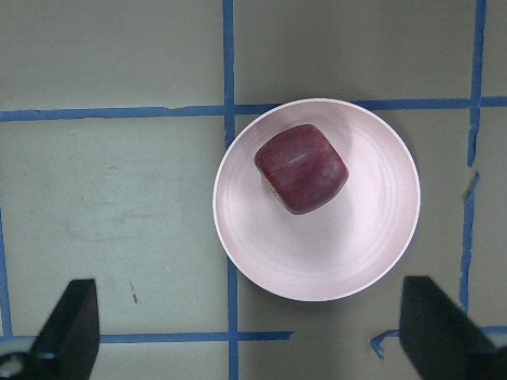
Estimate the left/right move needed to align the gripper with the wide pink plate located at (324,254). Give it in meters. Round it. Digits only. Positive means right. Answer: 0.09
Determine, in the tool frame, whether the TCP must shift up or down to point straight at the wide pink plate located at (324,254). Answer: down
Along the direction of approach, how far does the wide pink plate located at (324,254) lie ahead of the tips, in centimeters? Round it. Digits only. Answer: 33
